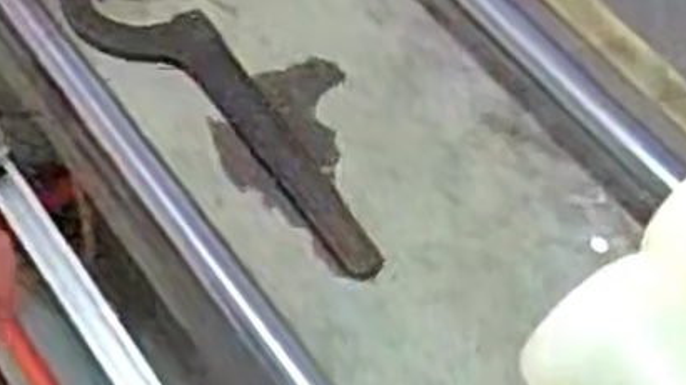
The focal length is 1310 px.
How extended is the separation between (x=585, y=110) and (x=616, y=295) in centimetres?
34.3

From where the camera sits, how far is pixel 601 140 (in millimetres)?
792

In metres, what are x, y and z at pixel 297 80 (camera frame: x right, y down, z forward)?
(-0.029, -0.072, 0.840)

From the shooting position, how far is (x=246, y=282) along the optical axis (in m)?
0.707

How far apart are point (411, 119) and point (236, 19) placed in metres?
0.138

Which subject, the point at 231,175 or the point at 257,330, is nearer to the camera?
the point at 257,330

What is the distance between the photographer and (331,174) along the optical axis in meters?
0.800

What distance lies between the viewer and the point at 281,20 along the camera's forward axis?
85.9cm

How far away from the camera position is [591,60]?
82.0 cm

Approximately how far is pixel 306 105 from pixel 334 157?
4.6 centimetres

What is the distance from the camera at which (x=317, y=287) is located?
781 millimetres

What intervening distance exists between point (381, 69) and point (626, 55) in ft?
0.495

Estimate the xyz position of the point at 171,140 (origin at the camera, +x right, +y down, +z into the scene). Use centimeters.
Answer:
(-10.7, -3.2, 81.3)

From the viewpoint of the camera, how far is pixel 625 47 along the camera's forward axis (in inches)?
32.44

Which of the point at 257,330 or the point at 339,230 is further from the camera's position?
the point at 339,230

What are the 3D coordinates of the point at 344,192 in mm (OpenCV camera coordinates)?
(1, 0, 798)

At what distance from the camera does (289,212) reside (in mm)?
802

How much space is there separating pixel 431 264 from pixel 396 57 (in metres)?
0.148

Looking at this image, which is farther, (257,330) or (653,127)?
(653,127)

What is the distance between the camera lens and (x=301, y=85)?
837 millimetres

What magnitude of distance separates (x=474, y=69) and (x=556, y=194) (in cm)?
10.7
